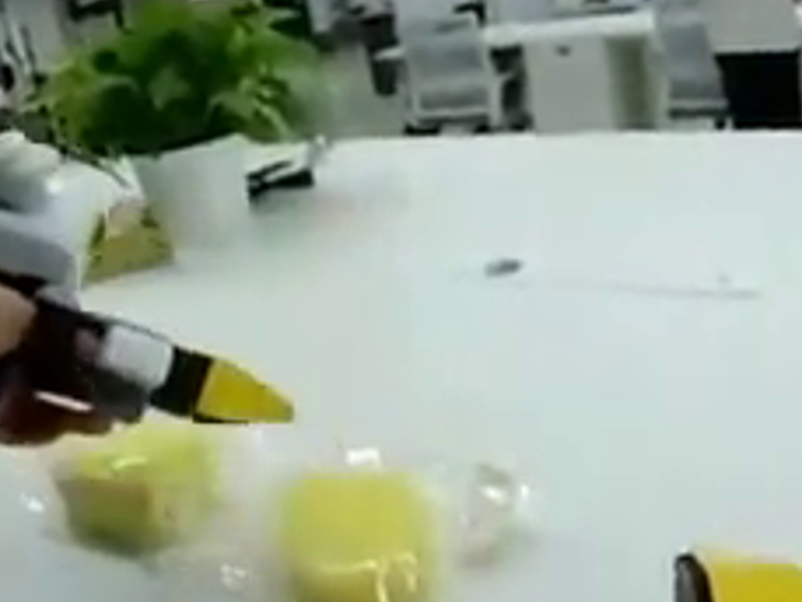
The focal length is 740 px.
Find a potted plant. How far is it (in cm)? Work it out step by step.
Position in the image: (201, 78)
Endpoints: (133, 166), (267, 14)
Span in pixels = √((267 − 133)² + (166 − 14)²) = 203 px
Physical span ≈ 26.4 cm
Depth = focal length × physical span ÷ span in pixels = 740 × 26.4 ÷ 203 = 96.2 cm
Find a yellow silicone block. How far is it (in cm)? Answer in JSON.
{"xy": [355, 533], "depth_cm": 32.6}
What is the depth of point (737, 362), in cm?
44.3
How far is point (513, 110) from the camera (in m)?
3.441
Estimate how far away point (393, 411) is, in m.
0.491
